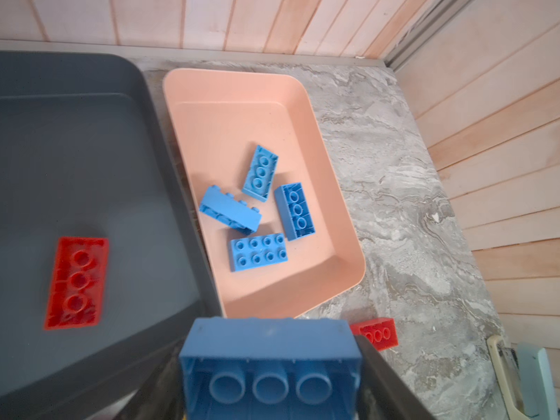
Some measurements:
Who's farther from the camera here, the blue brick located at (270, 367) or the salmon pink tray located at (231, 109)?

salmon pink tray

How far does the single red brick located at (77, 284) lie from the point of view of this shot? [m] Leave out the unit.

0.175

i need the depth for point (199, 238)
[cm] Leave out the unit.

21.3

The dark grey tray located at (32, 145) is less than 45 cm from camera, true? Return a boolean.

True

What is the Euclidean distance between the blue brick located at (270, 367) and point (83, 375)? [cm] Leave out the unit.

19.8

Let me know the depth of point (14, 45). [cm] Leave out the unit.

23.8

